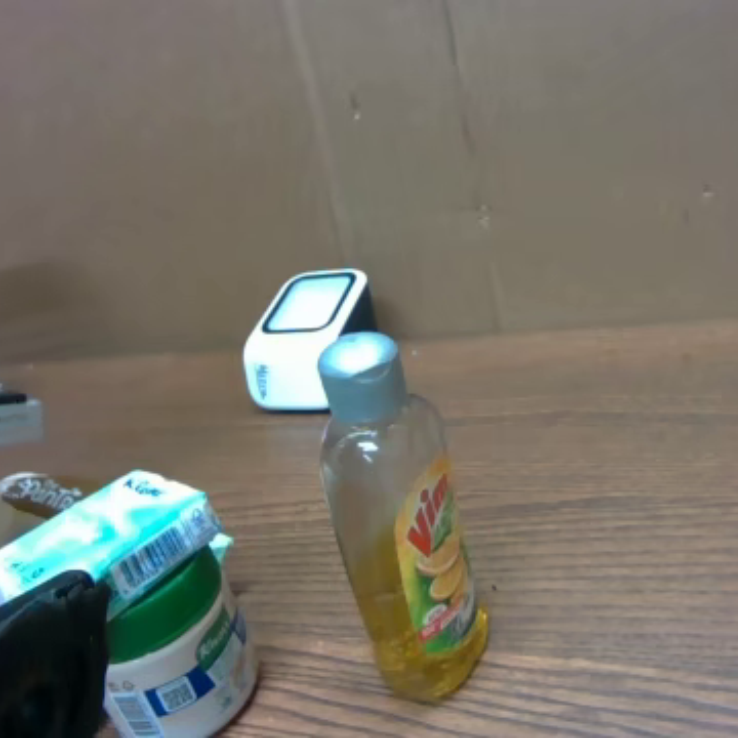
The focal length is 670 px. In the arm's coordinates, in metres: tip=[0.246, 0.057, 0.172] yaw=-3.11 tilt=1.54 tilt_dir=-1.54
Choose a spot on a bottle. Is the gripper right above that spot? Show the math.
Bottle: at (388, 490)
Spot straight below the gripper: below the picture
Offset right in the picture ≈ -0.040 m
Offset up in the picture ≈ 0.137 m
Picture right, in the arm's axes = (cos(yaw), sin(yaw)) = (cos(-3.11), sin(-3.11)) = (-1.000, -0.032)
Picture up, in the arm's axes = (-sin(yaw), cos(yaw)) = (0.032, -1.000)
Move = offset right × picture right + offset up × picture up = -0.040 × (-1.000, -0.032) + 0.137 × (0.032, -1.000) = (0.044, -0.136) m
Target = tip + move = (0.246, 0.057) + (0.044, -0.136) = (0.290, -0.079) m
Length of the move = √(0.044² + (-0.136)²) = 0.143 m
Lined up (within 0.02 m)? 0.143 ≥ 0.02, so no
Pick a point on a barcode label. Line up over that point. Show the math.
Barcode label: at (124, 704)
Spot straight below the gripper: below the picture
Offset right in the picture ≈ -0.166 m
Offset up in the picture ≈ 0.114 m
Picture right, in the arm's axes = (cos(yaw), sin(yaw)) = (cos(-3.11), sin(-3.11)) = (-1.000, -0.032)
Picture up, in the arm's axes = (-sin(yaw), cos(yaw)) = (0.032, -1.000)
Move = offset right × picture right + offset up × picture up = -0.166 × (-1.000, -0.032) + 0.114 × (0.032, -1.000) = (0.170, -0.109) m
Target = tip + move = (0.246, 0.057) + (0.170, -0.109) = (0.416, -0.052) m
Length of the move = √(0.170² + (-0.109)²) = 0.202 m
Already lined up (within 0.02 m)? 0.202 ≥ 0.02, so no
